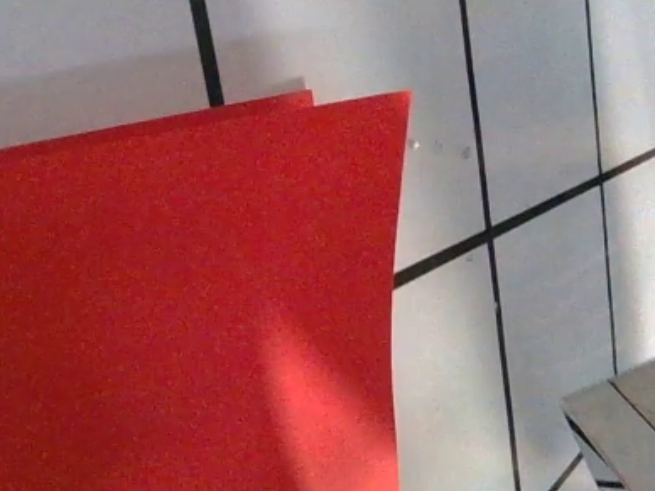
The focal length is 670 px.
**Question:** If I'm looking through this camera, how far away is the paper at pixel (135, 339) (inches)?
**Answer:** 4.1

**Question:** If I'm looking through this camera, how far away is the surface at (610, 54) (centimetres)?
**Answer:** 29.3

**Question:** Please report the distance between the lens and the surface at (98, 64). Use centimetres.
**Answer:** 10.4

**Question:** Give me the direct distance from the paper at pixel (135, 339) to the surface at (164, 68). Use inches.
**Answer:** 1.8

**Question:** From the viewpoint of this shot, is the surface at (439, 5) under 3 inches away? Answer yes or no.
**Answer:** No

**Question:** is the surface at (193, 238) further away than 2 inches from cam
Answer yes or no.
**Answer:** Yes

